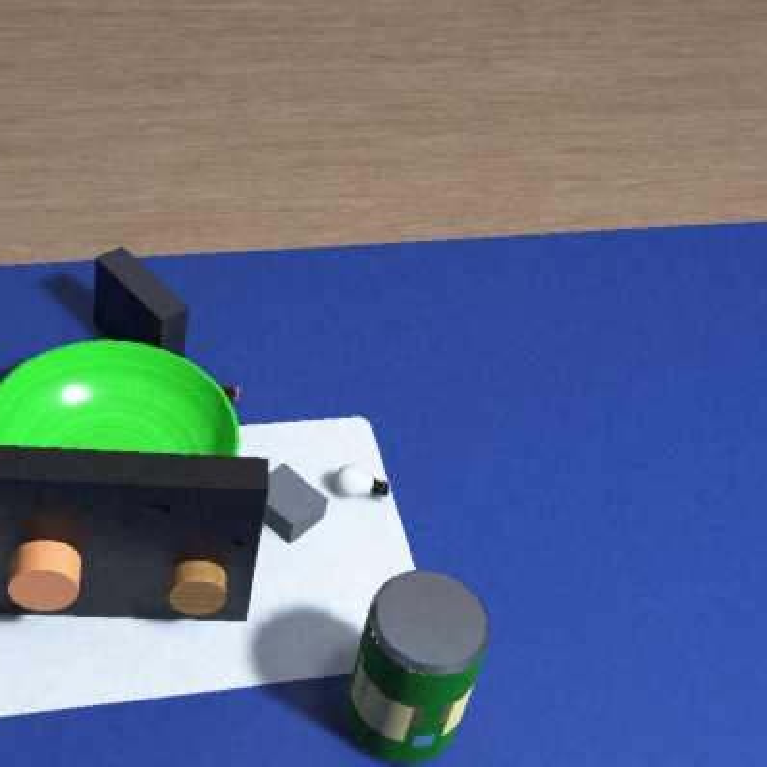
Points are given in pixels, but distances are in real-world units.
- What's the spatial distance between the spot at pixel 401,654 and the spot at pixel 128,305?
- 15.1 inches
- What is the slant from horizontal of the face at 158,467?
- 0 degrees
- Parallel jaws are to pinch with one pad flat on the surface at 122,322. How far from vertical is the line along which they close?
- 90 degrees
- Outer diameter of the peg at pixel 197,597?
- 1.5 inches
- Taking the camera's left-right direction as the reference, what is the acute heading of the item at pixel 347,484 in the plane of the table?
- 9 degrees
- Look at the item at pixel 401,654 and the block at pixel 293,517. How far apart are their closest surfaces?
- 4.4 inches
